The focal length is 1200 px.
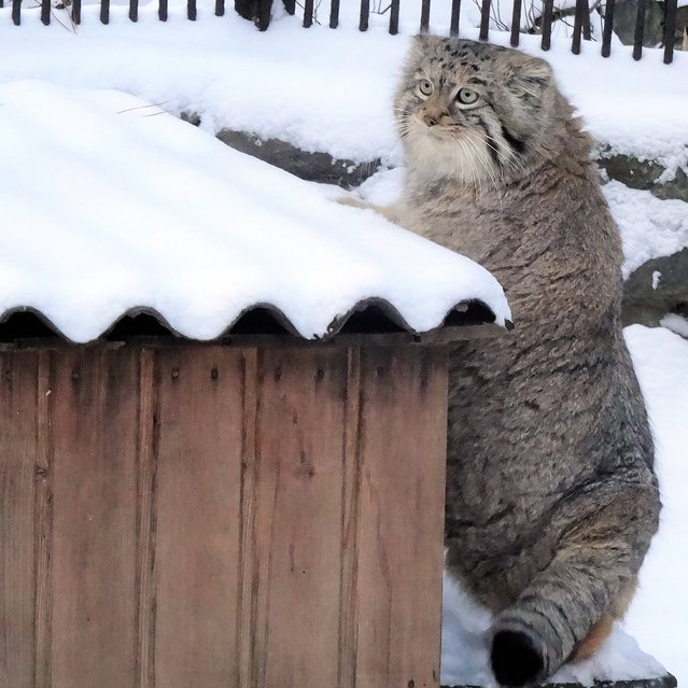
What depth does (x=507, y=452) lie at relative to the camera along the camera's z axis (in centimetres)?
389

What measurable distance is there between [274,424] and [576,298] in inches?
54.4

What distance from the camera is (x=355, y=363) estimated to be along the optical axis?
3083mm

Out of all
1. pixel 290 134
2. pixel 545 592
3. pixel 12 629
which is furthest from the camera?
pixel 290 134

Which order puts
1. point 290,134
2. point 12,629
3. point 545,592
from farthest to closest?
point 290,134
point 545,592
point 12,629

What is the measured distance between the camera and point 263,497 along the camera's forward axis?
304 cm

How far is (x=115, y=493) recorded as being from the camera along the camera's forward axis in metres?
2.91

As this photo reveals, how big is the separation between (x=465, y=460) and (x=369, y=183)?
2.82m

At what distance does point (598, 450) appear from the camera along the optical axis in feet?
12.9

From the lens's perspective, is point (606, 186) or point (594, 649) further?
point (606, 186)

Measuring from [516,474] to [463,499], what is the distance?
0.66 ft

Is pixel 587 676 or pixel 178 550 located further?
pixel 587 676

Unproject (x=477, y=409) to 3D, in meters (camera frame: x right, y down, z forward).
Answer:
(0.43, 0.21, 3.91)

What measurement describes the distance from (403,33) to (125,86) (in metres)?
1.85

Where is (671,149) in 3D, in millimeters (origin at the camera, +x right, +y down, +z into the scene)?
(1887, -1124, 6890)

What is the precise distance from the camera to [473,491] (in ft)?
13.0

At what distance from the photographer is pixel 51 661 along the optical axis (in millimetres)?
2899

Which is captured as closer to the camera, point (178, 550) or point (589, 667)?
point (178, 550)

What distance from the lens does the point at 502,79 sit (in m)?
4.29

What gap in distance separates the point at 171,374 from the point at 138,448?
195 mm

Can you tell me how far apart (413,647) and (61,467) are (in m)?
1.05

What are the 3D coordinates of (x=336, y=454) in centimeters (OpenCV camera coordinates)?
(-2, 28, 308)

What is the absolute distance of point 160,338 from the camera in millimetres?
2746
